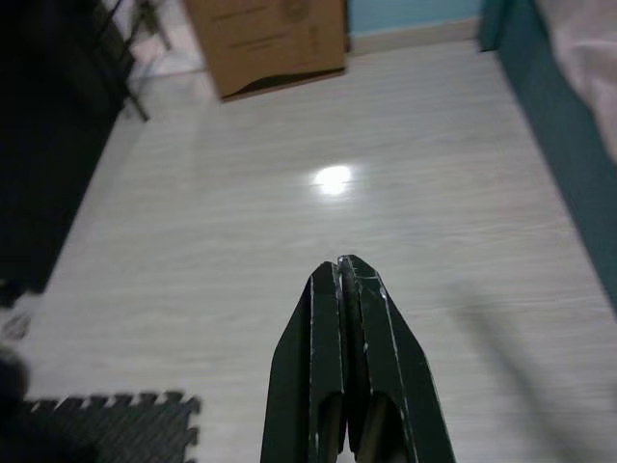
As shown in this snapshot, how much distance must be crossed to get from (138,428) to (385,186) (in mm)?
749

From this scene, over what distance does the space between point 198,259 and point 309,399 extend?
938 mm

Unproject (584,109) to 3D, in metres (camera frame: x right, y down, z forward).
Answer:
(0.548, -0.241, 0.798)

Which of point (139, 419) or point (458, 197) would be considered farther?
point (458, 197)

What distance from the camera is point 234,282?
919 mm

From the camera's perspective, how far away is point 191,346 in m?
0.860

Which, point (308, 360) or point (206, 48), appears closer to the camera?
point (308, 360)

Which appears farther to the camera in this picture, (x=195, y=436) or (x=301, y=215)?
(x=301, y=215)

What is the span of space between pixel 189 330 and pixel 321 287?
2.831 feet

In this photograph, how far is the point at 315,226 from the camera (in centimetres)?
96.4

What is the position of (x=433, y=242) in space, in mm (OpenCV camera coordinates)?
(274, 30, 902)

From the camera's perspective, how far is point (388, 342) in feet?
0.240

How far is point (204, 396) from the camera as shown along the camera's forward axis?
80.5 centimetres

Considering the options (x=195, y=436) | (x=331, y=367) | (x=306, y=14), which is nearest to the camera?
(x=331, y=367)

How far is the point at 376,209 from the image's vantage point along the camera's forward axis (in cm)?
96.4

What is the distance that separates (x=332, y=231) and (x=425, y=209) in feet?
0.747

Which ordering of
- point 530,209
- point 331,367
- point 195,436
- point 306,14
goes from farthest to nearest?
point 306,14 > point 530,209 > point 195,436 > point 331,367

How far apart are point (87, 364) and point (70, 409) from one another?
9.8 cm

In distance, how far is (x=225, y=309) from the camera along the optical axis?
0.891 meters

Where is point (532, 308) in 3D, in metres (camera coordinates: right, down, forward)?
(0.452, 0.162, 0.813)

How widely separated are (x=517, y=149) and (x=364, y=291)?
1068 millimetres

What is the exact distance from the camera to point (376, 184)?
100.1 cm

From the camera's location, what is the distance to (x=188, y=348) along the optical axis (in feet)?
2.816
